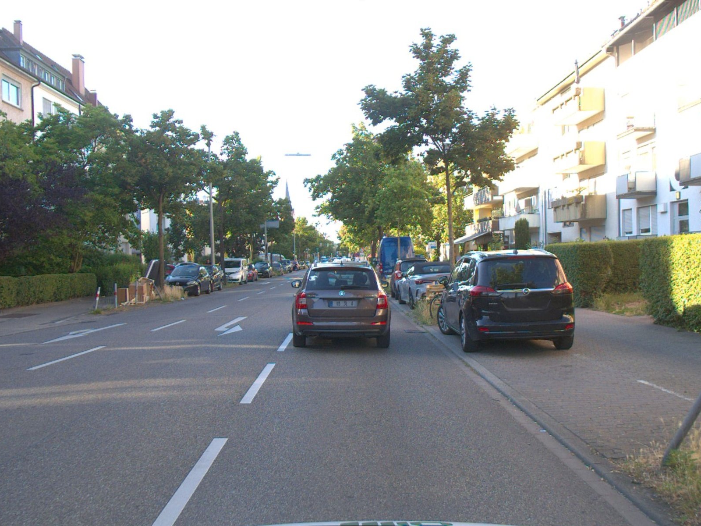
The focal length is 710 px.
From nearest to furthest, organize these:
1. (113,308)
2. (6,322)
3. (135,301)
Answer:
(6,322), (113,308), (135,301)

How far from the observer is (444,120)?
17325 millimetres

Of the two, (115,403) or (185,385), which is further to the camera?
(185,385)

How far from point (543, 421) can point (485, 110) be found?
11.8 metres

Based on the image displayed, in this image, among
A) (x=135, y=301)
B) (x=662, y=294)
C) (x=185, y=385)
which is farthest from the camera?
(x=135, y=301)

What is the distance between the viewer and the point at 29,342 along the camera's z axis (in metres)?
14.8

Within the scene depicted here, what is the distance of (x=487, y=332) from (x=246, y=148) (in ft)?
120

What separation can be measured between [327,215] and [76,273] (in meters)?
34.2

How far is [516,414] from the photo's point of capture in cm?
712

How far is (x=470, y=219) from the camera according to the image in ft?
244

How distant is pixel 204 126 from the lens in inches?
1291

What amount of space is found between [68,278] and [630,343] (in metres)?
23.4

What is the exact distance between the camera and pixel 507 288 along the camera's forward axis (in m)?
11.2

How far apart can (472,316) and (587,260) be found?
9.61 meters

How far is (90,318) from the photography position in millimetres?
22412

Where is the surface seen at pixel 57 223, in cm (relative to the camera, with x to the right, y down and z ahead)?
(-1023, -131, 2480)

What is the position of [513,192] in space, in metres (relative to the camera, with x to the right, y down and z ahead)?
(12.40, -5.14, 53.67)

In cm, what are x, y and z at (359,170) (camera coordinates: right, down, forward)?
(62, -641, 5150)

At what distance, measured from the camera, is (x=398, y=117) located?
59.9 ft

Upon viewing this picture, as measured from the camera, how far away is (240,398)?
7.83 metres

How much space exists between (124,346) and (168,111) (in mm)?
18942

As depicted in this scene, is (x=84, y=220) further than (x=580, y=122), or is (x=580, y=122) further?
(x=580, y=122)
